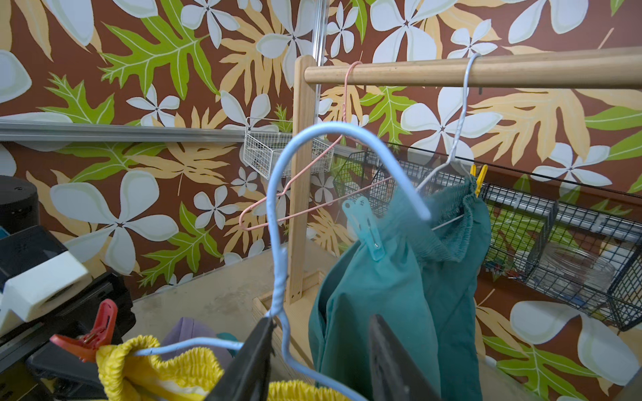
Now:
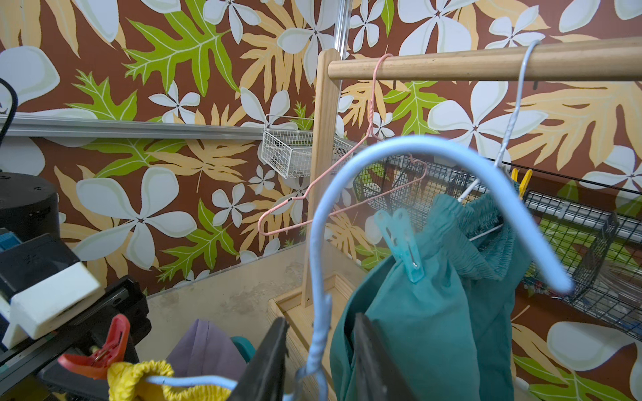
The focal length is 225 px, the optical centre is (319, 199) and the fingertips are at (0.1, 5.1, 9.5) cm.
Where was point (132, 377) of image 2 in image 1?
[121, 350]
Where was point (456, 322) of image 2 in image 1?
[411, 292]
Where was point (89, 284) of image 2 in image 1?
[78, 269]
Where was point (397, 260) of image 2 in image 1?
[362, 243]
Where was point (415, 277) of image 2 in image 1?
[377, 256]
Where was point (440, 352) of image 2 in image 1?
[399, 319]
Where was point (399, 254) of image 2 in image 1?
[363, 237]
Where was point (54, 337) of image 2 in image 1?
[41, 327]
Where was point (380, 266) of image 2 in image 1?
[349, 249]
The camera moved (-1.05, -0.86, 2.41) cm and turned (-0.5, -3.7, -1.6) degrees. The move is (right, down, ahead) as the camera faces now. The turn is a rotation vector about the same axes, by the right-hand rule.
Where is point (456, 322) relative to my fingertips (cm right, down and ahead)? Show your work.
Match in image 1: (411, 292)
Lens distortion: small
Corrected for the turn = (411, 292) rotated by (0.5, 3.7, 1.6) degrees = (425, 295)
Disparity in x = 425 - 456 = -31 px
Pixels from centre = 425 - 319 = 106 px
Depth = (focal length · move right - pixels from centre · move ahead) / disparity = (225 · (-1.05) - 106 · 2.41) / (-31) = (-236.25 - 255.46) / (-31) = -491.71 / (-31) = 15.9 cm
Right of the camera ≈ 9.7 cm
Down from the camera ≈ 8.1 cm
Offset = (right, down, depth) - fingertips = (9.7, 8.1, 15.9) - (0.1, 5.1, 9.5) = (9.6, 3.0, 6.4) cm
Between the fingers? no
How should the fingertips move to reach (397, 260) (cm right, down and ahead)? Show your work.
Match in image 1: (362, 243)
Lens distortion: small
Corrected for the turn = (362, 243) rotated by (0.5, 3.7, 1.6) degrees = (376, 243)
Disparity in x = 376 - 397 = -21 px
Pixels from centre = 376 - 319 = 57 px
Depth = (focal length · move right - pixels from centre · move ahead) / disparity = (225 · (-1.05) - 57 · 2.41) / (-21) = (-236.25 - 137.37) / (-21) = -373.62 / (-21) = 17.8 cm
Right of the camera ≈ 6.1 cm
Down from the camera ≈ 4.5 cm
Offset = (right, down, depth) - fingertips = (6.1, 4.5, 17.8) - (0.1, 5.1, 9.5) = (6.0, -0.6, 8.3) cm
Between the fingers? no
